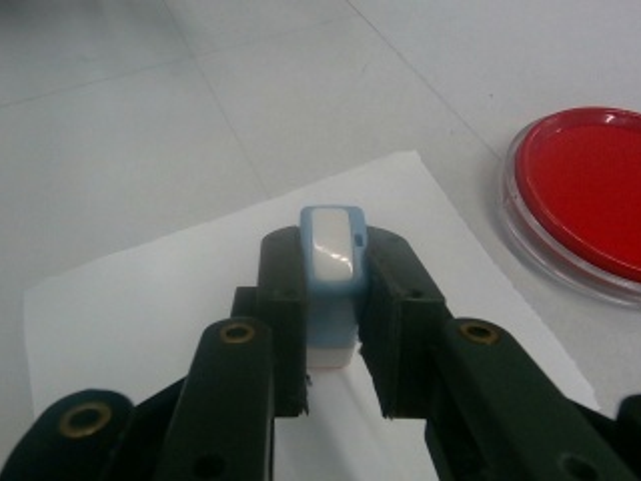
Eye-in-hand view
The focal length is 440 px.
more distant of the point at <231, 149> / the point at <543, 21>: the point at <543, 21>
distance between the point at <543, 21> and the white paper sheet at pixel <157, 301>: 23.8 cm
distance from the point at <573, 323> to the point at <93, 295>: 15.4 cm
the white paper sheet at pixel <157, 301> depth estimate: 13.7 cm
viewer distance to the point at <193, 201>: 16.0 cm
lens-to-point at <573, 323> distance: 14.2 cm
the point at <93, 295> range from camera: 13.6 cm
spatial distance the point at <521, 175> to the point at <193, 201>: 11.8 cm
